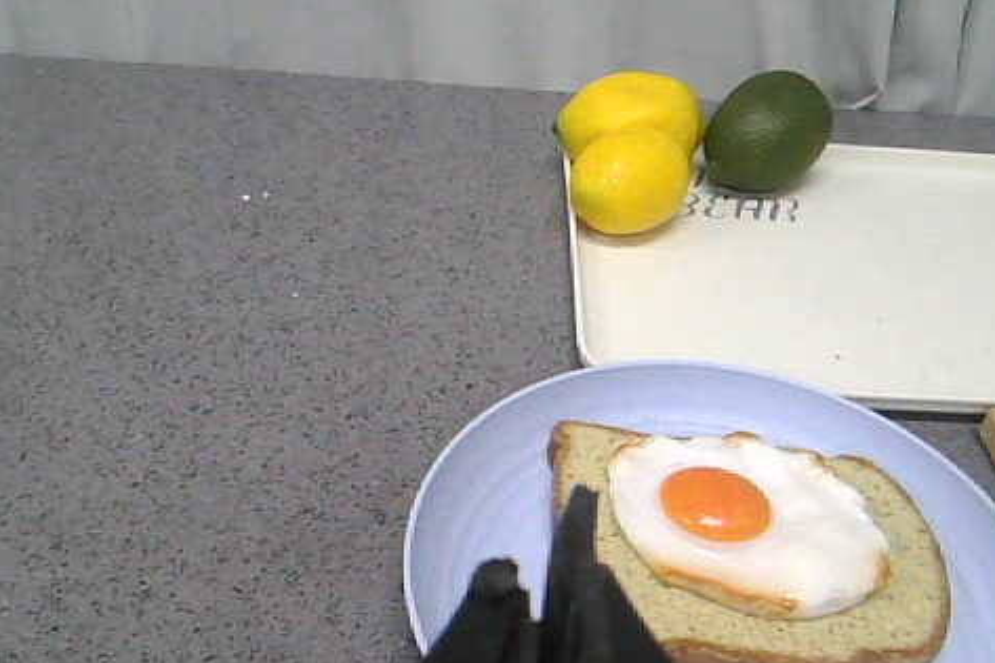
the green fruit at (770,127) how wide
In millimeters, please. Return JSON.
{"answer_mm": 79}

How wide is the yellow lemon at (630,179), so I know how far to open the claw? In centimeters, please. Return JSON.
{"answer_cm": 6.5}

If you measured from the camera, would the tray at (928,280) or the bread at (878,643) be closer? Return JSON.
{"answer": "bread"}

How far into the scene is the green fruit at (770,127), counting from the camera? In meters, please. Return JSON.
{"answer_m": 0.594}

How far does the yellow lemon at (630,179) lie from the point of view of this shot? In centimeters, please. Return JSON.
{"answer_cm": 54.8}

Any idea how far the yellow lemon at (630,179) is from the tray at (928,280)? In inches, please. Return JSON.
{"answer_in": 6.9}

